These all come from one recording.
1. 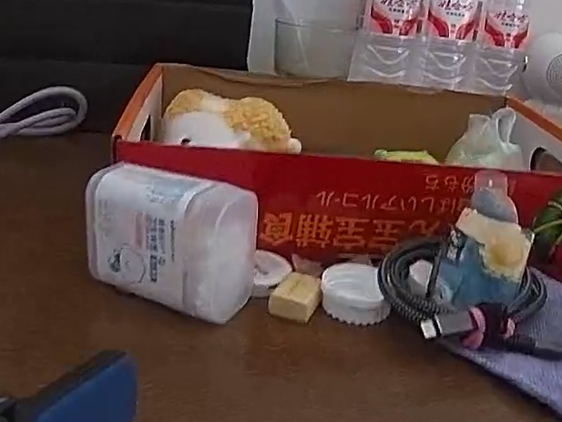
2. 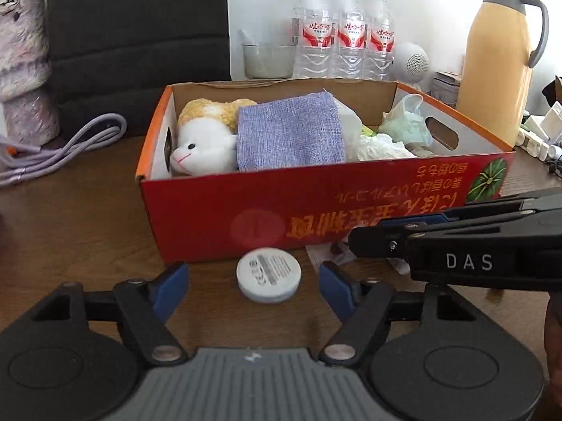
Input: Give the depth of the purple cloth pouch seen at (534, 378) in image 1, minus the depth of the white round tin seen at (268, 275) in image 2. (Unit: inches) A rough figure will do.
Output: 5
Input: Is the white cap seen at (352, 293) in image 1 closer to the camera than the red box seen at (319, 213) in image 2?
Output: nope
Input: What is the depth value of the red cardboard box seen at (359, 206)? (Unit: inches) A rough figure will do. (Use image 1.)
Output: 16
